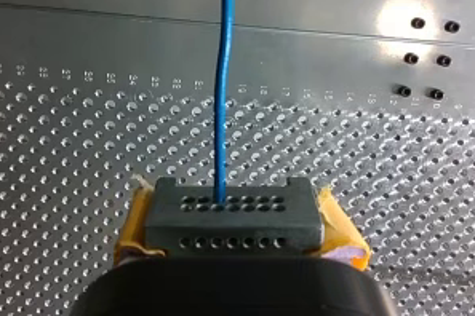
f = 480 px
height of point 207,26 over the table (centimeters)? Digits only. 0.0
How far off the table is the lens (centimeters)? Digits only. 43.2
